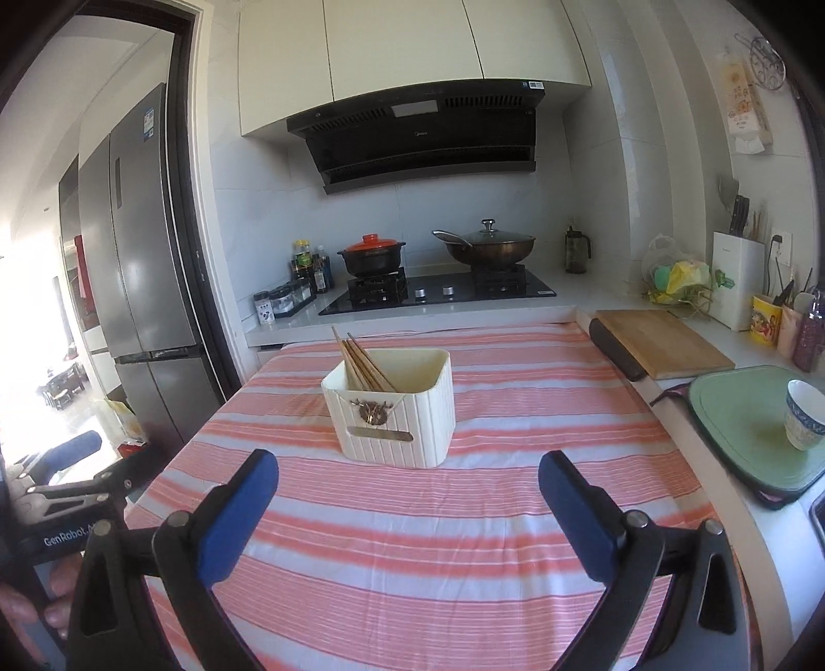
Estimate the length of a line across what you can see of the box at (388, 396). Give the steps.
Physical span ≈ 18.0 cm
Endpoints: (388, 348), (388, 464)
Span in the image = 464 - 348 = 116 px
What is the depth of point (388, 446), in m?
0.420
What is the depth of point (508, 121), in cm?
89.1
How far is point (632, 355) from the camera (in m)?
0.479
